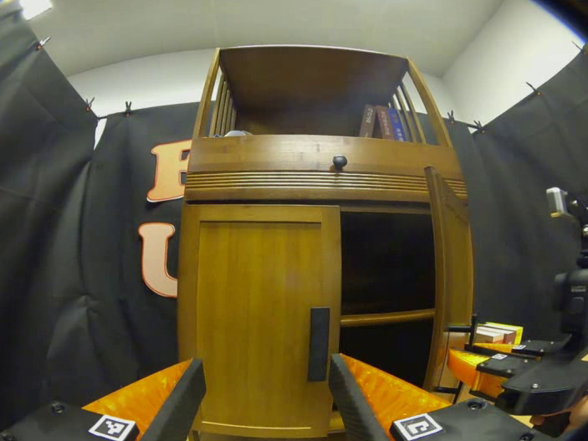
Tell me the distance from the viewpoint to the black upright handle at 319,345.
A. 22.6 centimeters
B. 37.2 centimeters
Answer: B. 37.2 centimeters
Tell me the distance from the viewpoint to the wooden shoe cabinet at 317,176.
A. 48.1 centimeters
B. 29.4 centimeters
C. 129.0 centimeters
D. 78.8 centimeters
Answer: A. 48.1 centimeters
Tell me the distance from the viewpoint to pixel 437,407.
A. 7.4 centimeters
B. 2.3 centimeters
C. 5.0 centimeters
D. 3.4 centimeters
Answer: A. 7.4 centimeters
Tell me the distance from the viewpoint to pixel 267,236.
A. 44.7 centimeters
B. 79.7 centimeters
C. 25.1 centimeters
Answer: A. 44.7 centimeters
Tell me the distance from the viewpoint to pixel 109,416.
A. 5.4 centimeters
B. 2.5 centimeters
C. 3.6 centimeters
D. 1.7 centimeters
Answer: A. 5.4 centimeters
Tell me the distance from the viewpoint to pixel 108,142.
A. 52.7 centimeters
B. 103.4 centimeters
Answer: B. 103.4 centimeters
